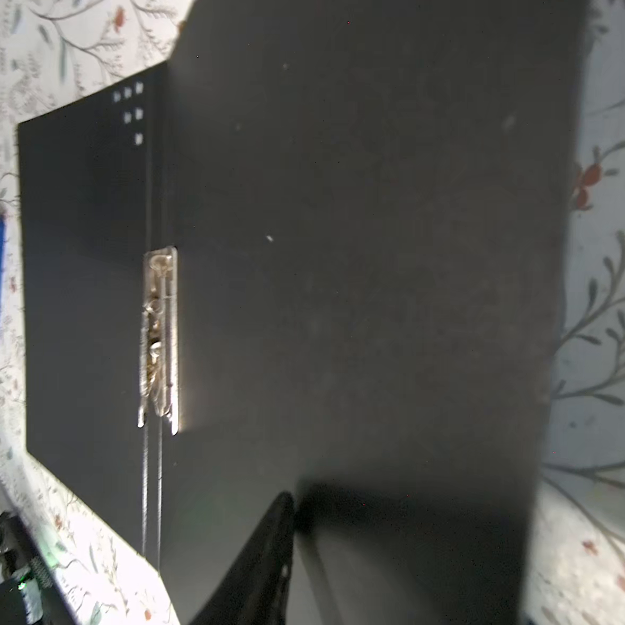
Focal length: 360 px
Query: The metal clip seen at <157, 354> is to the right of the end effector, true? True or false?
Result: false
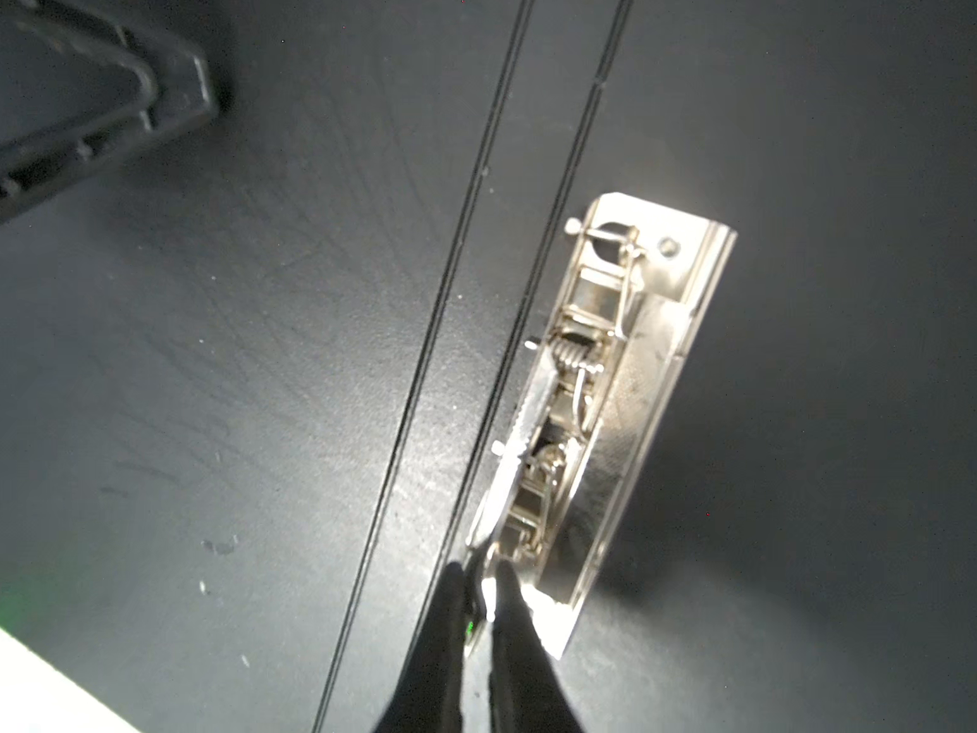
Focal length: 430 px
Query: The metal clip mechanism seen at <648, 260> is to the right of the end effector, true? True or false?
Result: true
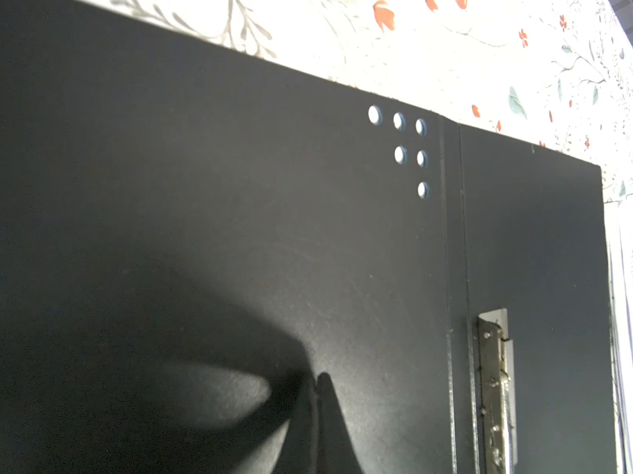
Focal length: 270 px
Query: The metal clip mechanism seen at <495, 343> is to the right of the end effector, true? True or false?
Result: true
